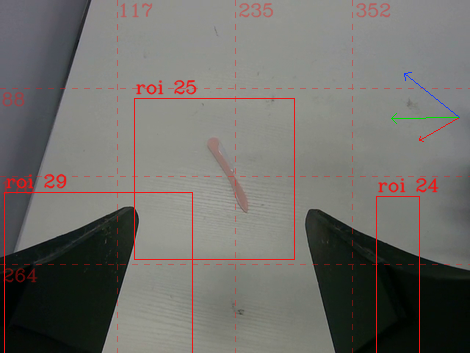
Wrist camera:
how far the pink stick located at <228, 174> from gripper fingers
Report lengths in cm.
roughly 22.0 cm
